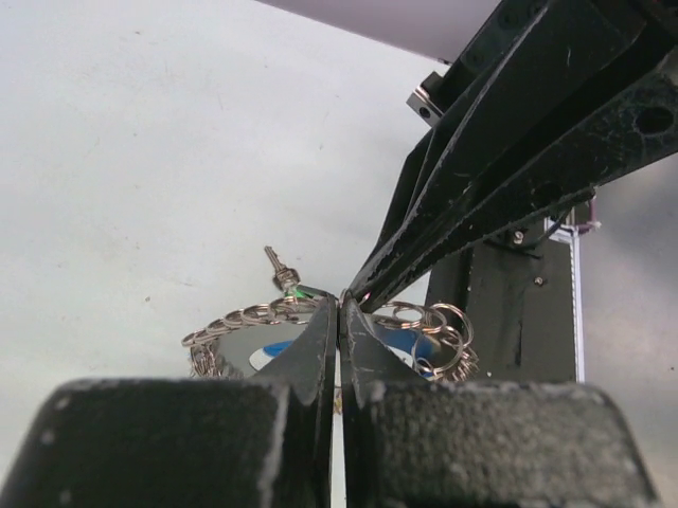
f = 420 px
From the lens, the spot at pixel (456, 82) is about 17.0 cm away.
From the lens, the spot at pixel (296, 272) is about 41.0 cm away.
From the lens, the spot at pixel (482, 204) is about 13.6 cm away.
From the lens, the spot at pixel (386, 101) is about 58.0 cm away.
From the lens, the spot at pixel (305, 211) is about 45.5 cm away.
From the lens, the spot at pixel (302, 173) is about 48.3 cm away.
